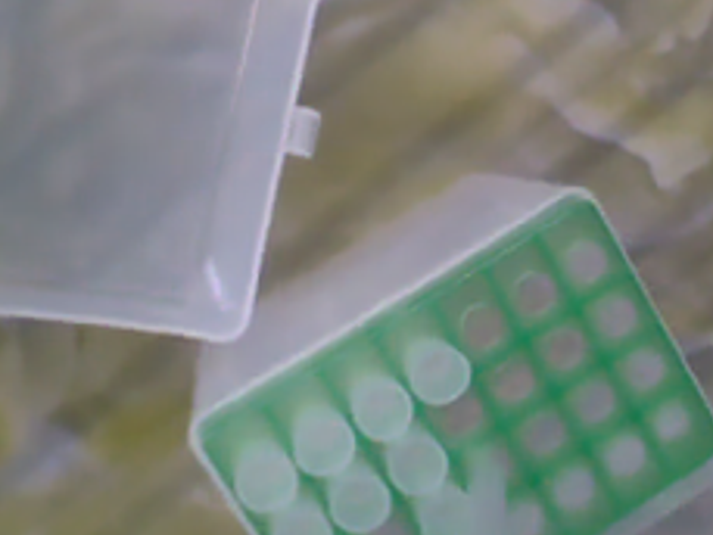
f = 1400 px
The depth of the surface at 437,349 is 36.4 cm.
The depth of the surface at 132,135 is 48.6 cm.
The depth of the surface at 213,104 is 48.9 cm.
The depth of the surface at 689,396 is 38.3 cm.
